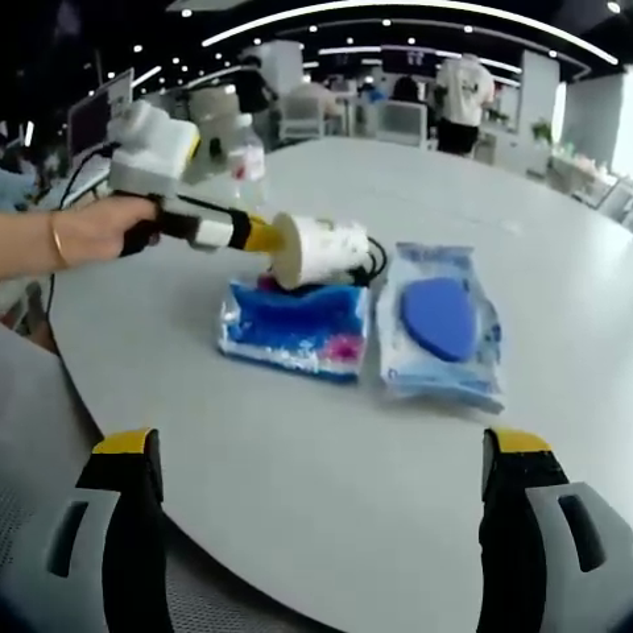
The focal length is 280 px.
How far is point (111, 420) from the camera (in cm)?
19.0
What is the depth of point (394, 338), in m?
0.233
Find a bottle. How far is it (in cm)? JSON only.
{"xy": [244, 158], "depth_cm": 39.3}
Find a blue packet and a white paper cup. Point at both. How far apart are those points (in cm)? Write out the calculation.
Blue packet: at (311, 332), depth ≈ 24.6 cm
White paper cup: at (321, 249), depth ≈ 24.0 cm
Gap in the image plane ≈ 7.3 cm
Depth gap = 24.6 - 24.0 = 0.6 cm
Straight-line distance = √(gap in the image plane² + depth gap²) = √(7.3² + 0.6²) = 7.3 cm
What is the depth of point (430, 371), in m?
0.210
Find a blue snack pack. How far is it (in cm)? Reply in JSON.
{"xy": [438, 323], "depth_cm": 24.3}
